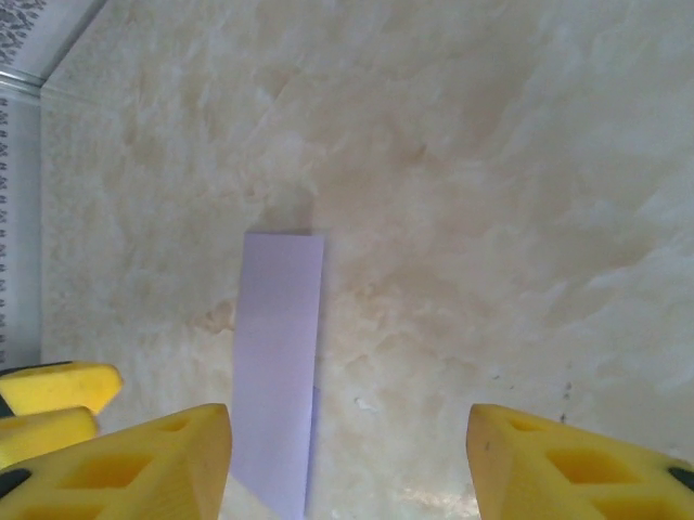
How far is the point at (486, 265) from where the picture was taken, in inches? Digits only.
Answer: 8.5
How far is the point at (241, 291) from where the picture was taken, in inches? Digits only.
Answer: 13.6
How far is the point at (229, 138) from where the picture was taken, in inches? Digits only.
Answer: 14.3
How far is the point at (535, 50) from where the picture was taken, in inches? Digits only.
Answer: 8.0
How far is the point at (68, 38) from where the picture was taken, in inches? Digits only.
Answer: 25.7
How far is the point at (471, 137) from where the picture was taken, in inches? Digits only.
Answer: 8.7
